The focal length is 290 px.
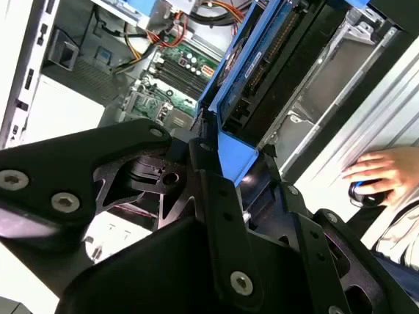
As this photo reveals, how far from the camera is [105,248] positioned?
66.2 centimetres

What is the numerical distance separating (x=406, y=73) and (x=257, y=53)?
468 millimetres

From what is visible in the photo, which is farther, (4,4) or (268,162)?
(4,4)

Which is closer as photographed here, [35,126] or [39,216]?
[39,216]

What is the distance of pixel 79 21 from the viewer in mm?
425

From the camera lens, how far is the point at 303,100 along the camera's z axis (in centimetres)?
48.2

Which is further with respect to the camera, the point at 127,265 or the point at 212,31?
the point at 212,31

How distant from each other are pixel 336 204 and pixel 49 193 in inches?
24.42

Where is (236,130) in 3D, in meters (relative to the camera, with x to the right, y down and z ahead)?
(0.013, -0.013, 0.138)

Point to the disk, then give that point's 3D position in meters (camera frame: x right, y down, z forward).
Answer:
(278,58), at (0.031, -0.045, 0.131)

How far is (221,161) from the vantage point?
13.7 cm

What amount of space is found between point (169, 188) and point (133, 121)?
28 millimetres

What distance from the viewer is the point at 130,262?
0.064 metres

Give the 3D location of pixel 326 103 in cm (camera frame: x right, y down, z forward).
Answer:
(15.3, -7.0, 37.5)

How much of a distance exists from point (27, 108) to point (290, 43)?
1.116ft

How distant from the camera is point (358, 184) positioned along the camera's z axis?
540 millimetres

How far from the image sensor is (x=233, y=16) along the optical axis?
38.4cm

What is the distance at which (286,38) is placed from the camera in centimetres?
12.9
